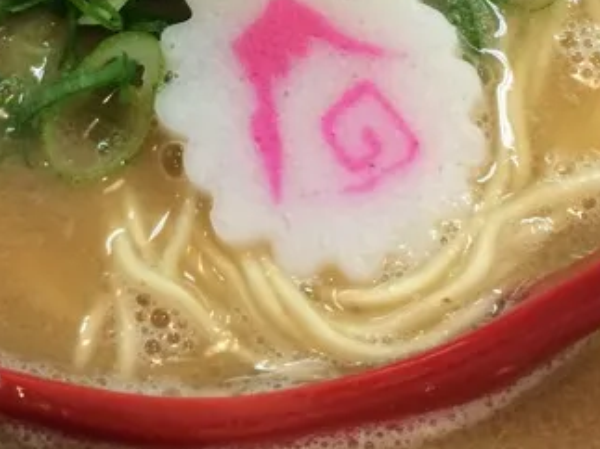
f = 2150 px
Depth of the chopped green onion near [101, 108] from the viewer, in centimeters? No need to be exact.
That's 27 cm.

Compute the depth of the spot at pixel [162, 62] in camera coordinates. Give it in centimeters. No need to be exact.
The depth is 27 cm.

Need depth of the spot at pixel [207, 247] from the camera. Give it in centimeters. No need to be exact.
26 cm, roughly.

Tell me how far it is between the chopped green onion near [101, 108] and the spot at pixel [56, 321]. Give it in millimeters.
roughly 28 mm

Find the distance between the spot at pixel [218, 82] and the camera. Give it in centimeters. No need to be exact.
Approximately 26 cm.

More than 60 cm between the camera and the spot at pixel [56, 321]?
Nope

